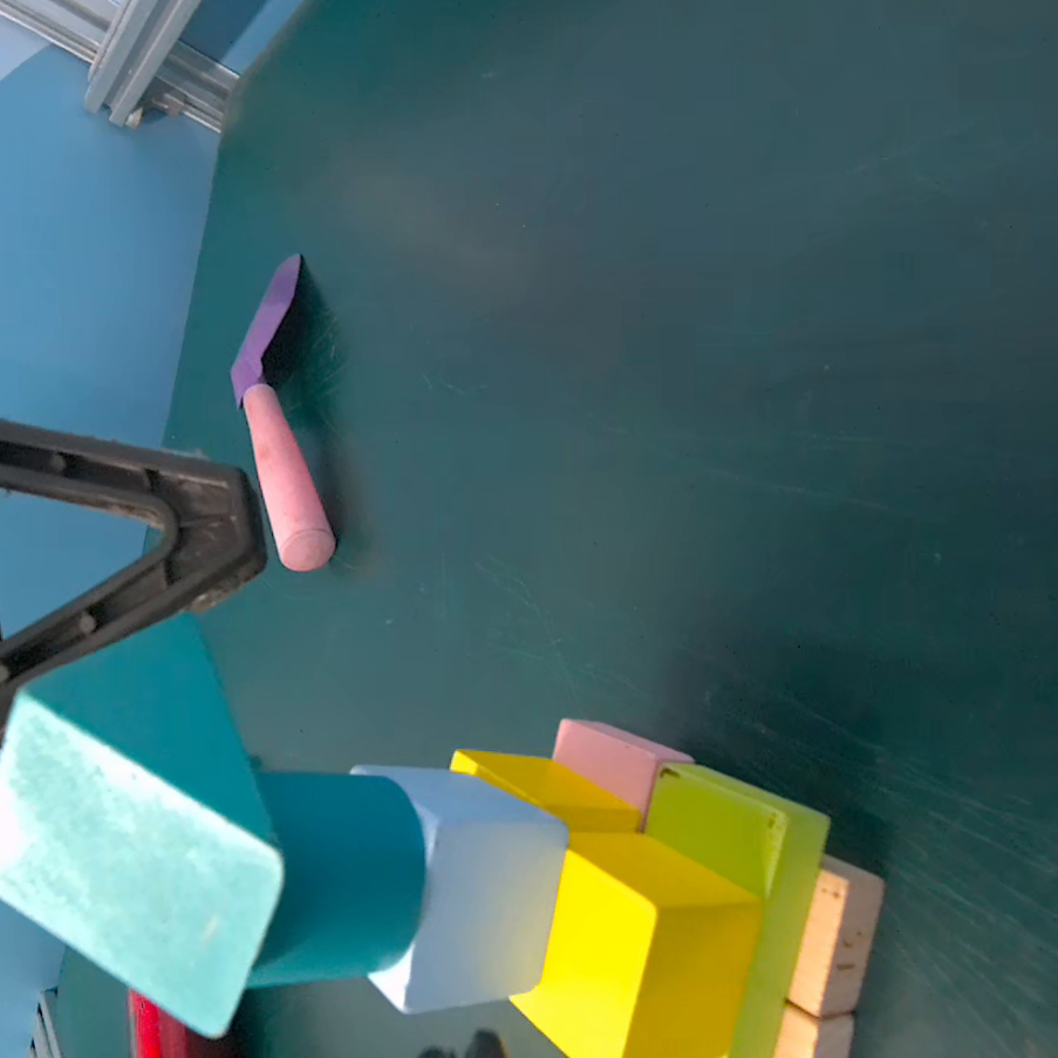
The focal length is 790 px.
1. With respect to the teal cylinder, is the teal house block located at x=132, y=854 on the right or the left as seen in the photo?
1: right
2: left
2
2. Is the teal house block located at x=132, y=854 too wide to fit between gripper fingers opened all the way to 4.8 cm?
1: Yes
2: No
2
